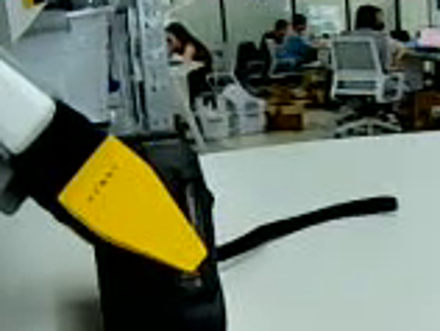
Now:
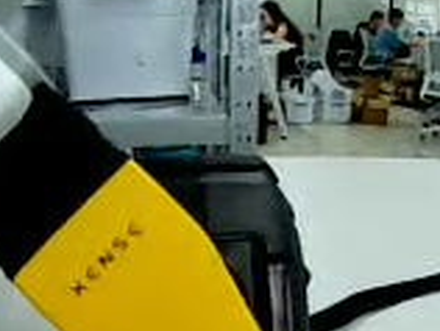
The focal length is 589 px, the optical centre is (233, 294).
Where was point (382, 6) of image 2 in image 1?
[285, 14]
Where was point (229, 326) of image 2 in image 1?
[168, 204]
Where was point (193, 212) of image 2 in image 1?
[141, 154]
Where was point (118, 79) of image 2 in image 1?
hidden
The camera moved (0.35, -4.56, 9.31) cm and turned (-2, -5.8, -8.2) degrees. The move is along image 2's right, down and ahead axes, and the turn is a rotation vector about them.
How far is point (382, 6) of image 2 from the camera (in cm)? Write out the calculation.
Match in image 1: (285, 14)
Lens distortion: too large to triangulate
Depth ≈ 542.1 cm
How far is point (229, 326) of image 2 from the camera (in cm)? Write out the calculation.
Match in image 1: (168, 204)
Lens distortion: small
Without the rotation = (168, 204) rotated by (2, 5.8, 8.2) degrees = (242, 179)
Shift in y = 179 − 326 = -147 px
Pixels from centre = 179 − 294 = -115 px
Depth = (focal length × move down − pixels from centre × move ahead) / shift = (589 × (-4.56) − (-115) × 9.31) / (-147) = (-2685.84 − (-1070.65)) / (-147) = -1615.19 / (-147) = 11.0 cm
